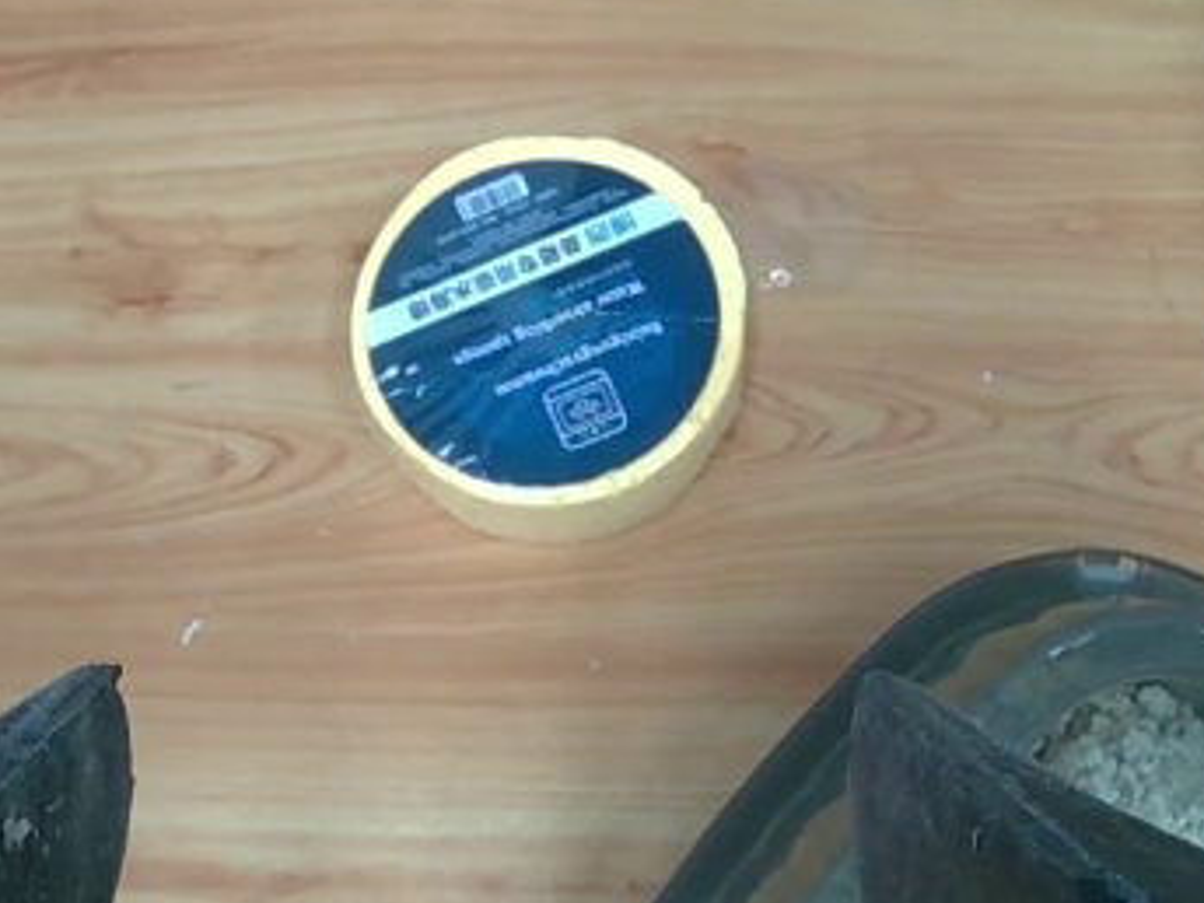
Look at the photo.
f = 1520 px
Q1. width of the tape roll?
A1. 10.5 cm.

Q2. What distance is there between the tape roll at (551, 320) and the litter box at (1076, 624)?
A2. 15.4 cm.

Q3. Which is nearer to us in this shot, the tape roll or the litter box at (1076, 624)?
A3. The litter box.

